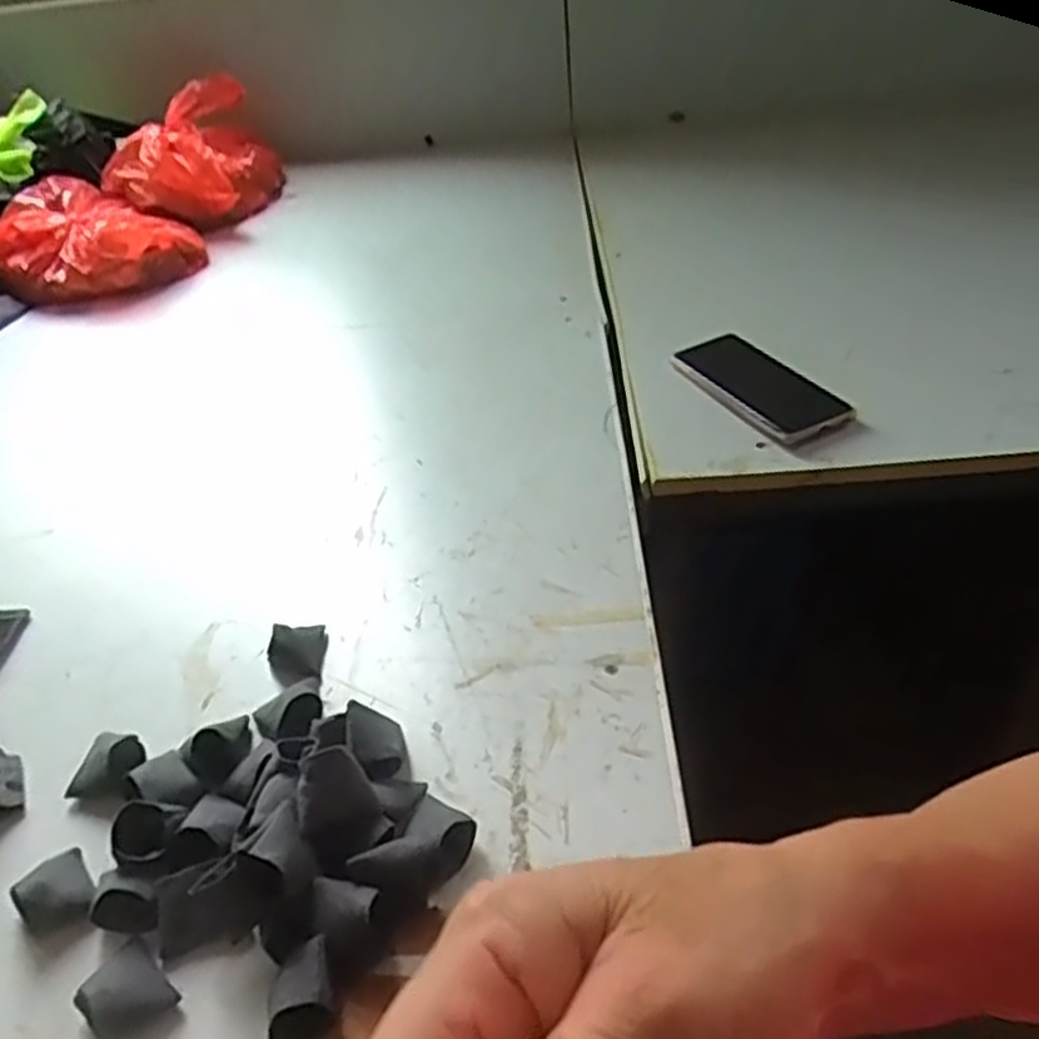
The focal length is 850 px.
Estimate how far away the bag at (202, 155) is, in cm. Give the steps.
Endpoints: (111, 195), (238, 81)
Real size ≈ 22.5 cm
Size in the image = sqrt((238 - 111)^2 + (195 - 81)^2) = 171 px
Depth = focal length * real size / size in the image = 850 * 22.5 / 171 = 111.8 cm
